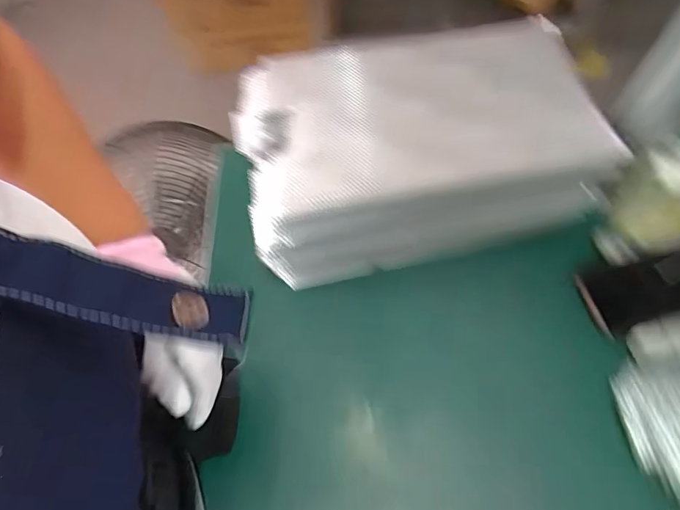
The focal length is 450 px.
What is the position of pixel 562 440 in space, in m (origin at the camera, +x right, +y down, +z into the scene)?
(0.254, 0.212, 0.514)

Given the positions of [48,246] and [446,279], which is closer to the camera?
[48,246]

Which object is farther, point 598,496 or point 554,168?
point 598,496

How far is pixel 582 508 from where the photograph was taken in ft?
1.640

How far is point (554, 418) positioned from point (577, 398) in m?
0.036

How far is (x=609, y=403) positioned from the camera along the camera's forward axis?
1.636ft

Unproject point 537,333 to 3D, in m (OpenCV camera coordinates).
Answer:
(0.222, 0.088, 0.505)

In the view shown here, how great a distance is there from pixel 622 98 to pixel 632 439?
0.319 metres

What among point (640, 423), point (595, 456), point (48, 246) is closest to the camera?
point (48, 246)

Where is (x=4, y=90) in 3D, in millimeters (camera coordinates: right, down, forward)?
(-227, -111, 298)

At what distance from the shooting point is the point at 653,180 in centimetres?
45.6

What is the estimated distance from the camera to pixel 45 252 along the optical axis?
0.164m

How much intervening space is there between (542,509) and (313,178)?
448 mm

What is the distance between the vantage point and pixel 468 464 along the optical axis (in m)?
0.523

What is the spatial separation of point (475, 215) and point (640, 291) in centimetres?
42.0

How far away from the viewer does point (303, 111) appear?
46.5 centimetres

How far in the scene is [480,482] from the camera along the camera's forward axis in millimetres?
522

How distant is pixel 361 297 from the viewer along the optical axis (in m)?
0.519

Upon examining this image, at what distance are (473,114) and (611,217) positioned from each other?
0.203m

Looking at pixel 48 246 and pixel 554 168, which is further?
pixel 554 168

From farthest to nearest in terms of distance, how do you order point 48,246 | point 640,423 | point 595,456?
1. point 595,456
2. point 640,423
3. point 48,246

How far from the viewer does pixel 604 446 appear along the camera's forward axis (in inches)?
19.76
